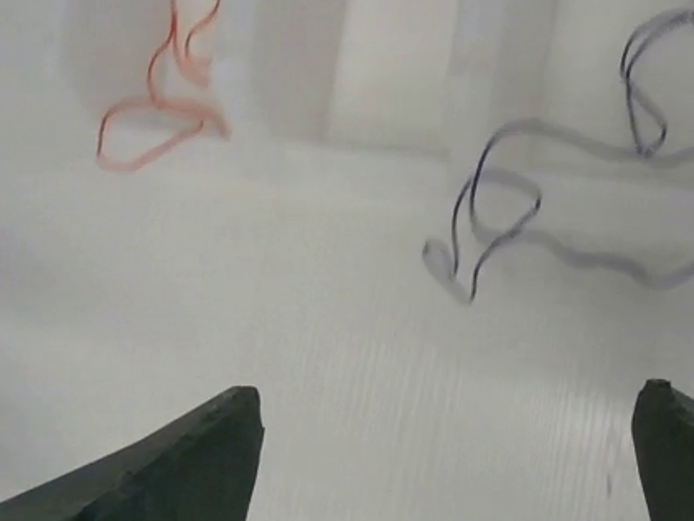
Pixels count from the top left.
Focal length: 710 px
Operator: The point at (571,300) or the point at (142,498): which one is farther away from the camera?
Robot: point at (571,300)
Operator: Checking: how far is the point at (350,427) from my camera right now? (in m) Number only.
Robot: 0.392
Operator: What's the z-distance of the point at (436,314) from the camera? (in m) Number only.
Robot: 0.372
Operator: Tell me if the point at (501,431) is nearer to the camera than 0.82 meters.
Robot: Yes.
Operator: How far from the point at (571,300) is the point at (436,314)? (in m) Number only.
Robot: 0.072
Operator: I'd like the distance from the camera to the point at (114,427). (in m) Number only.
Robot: 0.467
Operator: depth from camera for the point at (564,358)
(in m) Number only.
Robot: 0.339
